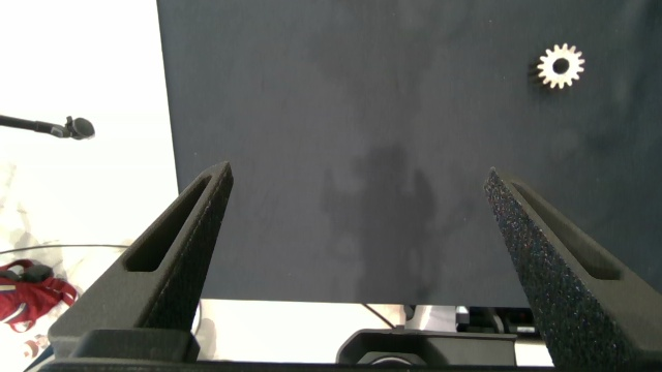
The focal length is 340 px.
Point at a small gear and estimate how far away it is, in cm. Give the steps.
Position in the image: (560, 67)
Endpoints: (546, 83), (575, 49)
Size in the image = √((575 − 546)² + (83 − 49)²) = 45 px
Actual size ≈ 4.2 cm
Depth = focal length × actual size / size in the image = 340 × 4.2 / 45 = 31.7 cm
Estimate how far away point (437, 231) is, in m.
0.396
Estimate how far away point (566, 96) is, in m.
0.356
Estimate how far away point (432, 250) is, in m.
0.399
